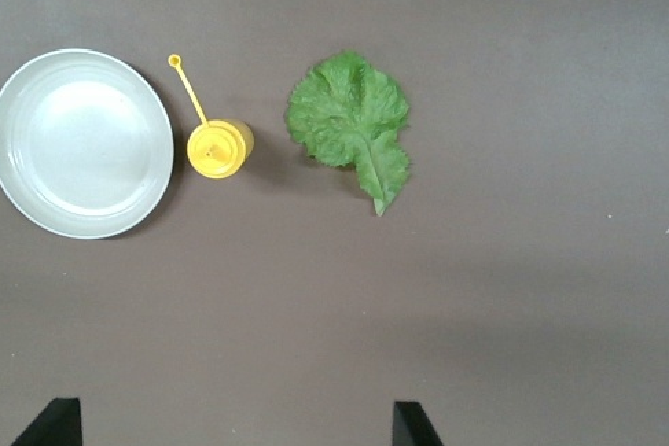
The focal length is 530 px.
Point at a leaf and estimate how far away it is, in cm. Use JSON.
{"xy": [348, 109], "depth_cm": 54.7}
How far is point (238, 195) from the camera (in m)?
0.58
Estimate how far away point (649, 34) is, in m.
0.53
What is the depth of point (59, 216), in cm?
58.0
